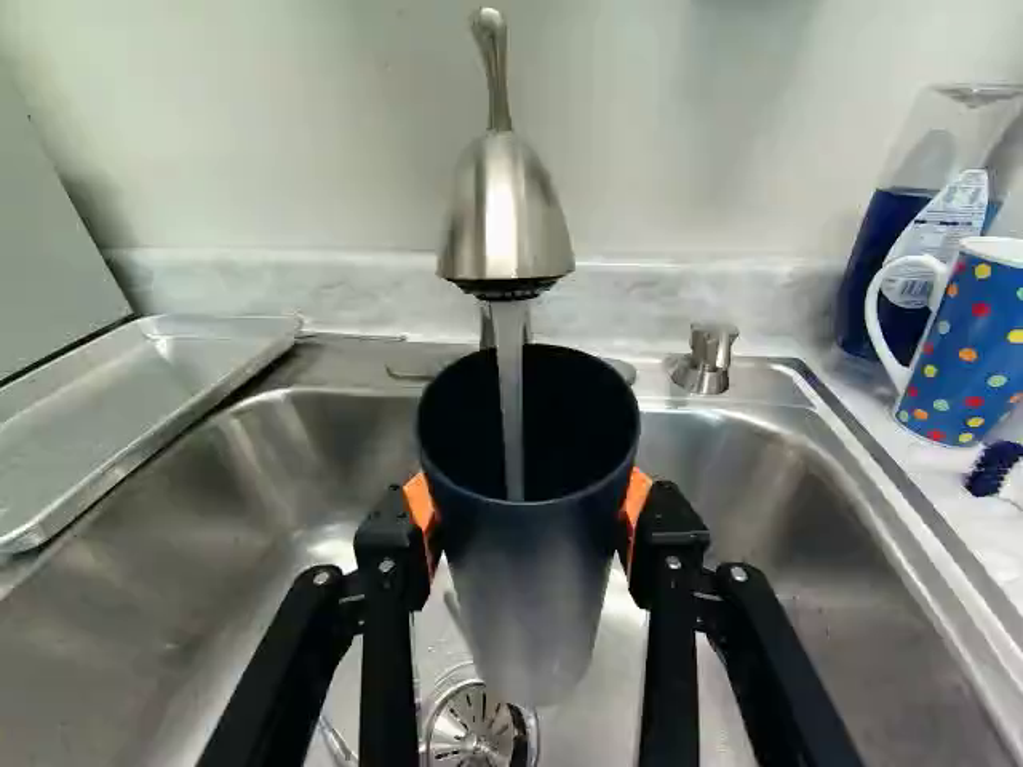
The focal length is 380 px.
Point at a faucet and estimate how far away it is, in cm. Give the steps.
Pixel: (700, 371)
Opposite edges: (697, 391), (710, 322)
Span in the image = sqrt((710 - 697)^2 + (391 - 322)^2) = 70 px
Physical span ≈ 6.7 cm
Depth = focal length * physical span / span in the image = 380 * 6.7 / 70 = 36.4 cm
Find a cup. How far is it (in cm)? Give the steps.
Pixel: (961, 384)
Opposite edges: (943, 264), (943, 445)
Span in the image = 445 - 264 = 181 px
Physical span ≈ 14.4 cm
Depth = focal length * physical span / span in the image = 380 * 14.4 / 181 = 30.2 cm
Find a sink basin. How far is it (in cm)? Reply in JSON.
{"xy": [133, 627], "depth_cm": 28.4}
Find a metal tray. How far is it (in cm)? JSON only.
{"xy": [115, 427], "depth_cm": 35.0}
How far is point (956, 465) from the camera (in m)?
0.295
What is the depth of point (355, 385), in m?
0.403
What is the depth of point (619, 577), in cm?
44.1
